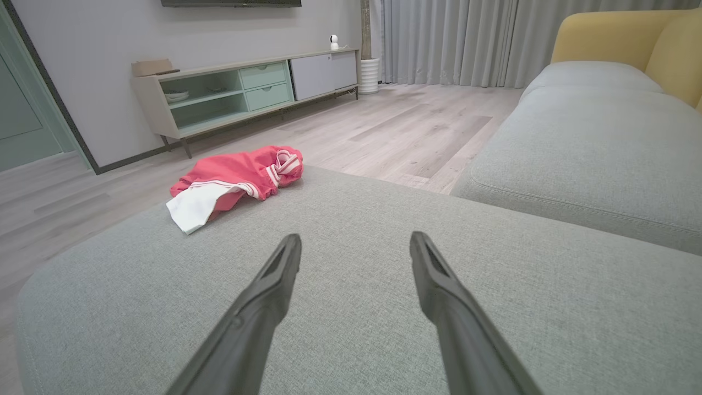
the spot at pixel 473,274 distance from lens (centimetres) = 25.1
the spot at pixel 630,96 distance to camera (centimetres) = 90.8
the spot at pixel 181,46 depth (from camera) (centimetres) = 195.0
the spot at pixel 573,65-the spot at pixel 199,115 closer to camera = spot at pixel 573,65
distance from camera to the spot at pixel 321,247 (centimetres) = 30.9
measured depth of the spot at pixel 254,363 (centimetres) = 6.2
